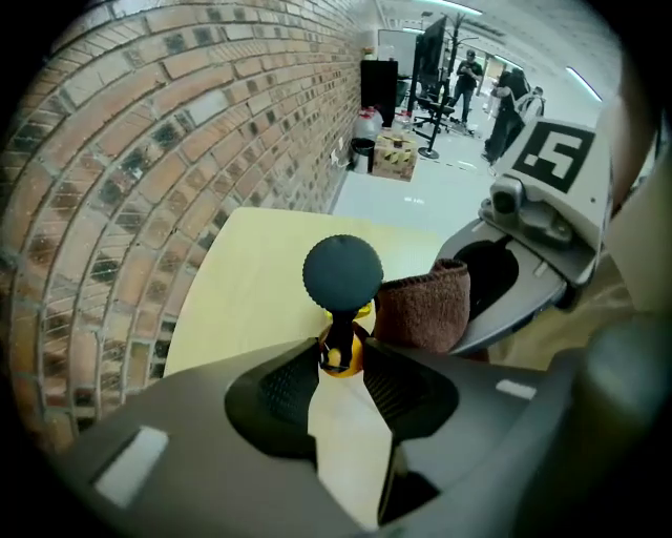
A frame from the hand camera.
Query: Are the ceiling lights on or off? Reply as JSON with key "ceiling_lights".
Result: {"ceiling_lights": "on"}
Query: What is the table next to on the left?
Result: The table is next to a brick wall.
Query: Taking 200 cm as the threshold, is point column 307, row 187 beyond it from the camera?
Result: No.
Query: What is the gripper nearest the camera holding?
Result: A yellow-orange object with a round black top
